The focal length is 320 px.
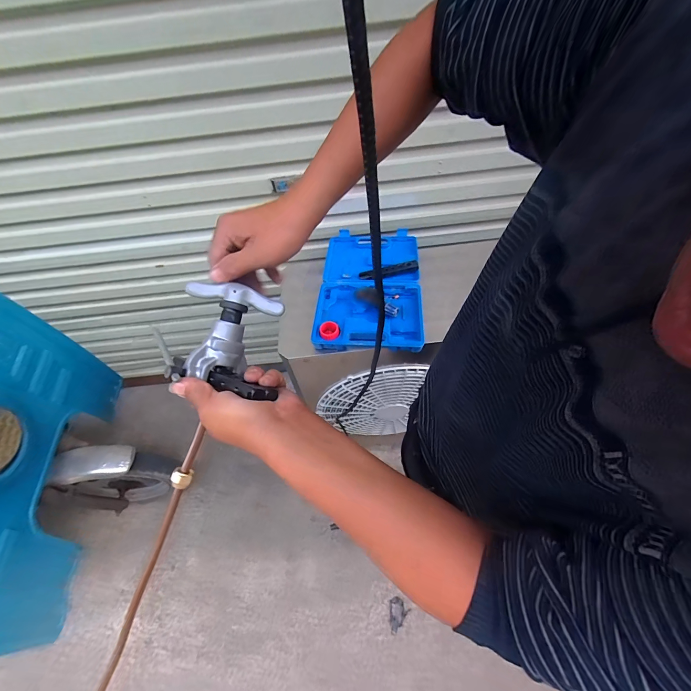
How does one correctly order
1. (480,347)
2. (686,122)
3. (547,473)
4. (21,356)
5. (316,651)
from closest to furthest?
1. (686,122)
2. (547,473)
3. (480,347)
4. (21,356)
5. (316,651)

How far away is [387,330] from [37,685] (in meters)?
1.791

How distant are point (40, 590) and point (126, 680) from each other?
51.3cm

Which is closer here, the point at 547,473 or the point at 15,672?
the point at 547,473

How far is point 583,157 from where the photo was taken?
0.714 ft

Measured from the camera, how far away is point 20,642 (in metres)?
0.851

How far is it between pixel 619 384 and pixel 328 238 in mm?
1027

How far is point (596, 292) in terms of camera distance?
205 millimetres

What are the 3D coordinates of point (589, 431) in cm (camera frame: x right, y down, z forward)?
(16.1, 5.7, 20.9)

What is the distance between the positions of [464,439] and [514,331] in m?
0.170

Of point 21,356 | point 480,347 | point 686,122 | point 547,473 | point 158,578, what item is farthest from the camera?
point 158,578

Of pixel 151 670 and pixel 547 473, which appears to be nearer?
pixel 547 473

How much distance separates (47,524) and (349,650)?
1333 millimetres

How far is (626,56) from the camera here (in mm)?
191

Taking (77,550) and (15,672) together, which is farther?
(15,672)

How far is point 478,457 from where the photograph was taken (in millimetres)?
368

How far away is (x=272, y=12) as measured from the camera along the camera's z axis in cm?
59.4

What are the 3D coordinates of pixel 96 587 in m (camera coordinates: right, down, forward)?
(-1.008, 0.980, 1.284)

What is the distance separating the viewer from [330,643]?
112.1 cm

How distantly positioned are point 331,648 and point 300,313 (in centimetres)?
126.4

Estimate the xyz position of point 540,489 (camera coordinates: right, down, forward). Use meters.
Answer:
(0.170, 0.126, 0.277)

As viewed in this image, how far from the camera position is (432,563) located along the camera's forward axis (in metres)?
0.255

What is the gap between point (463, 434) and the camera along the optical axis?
389mm
